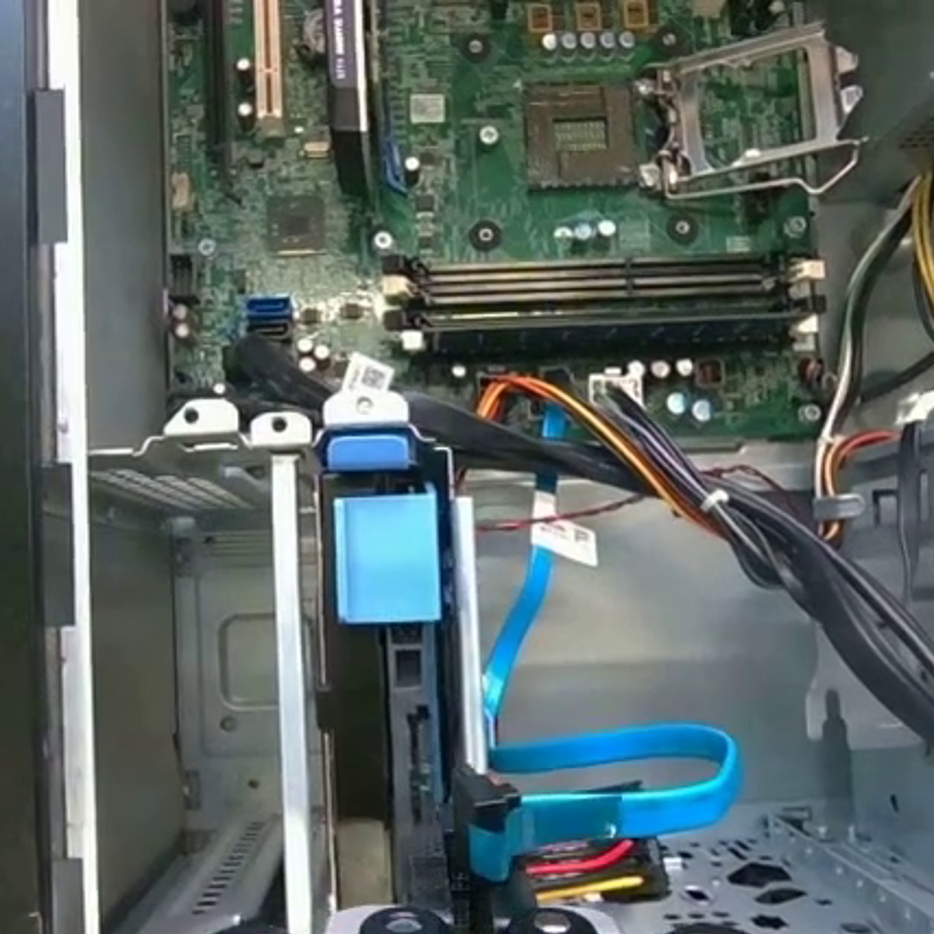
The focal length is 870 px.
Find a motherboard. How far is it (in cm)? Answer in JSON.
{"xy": [420, 186], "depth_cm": 33.0}
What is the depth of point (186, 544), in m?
0.337
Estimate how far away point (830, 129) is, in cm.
30.5
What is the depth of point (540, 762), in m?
0.206
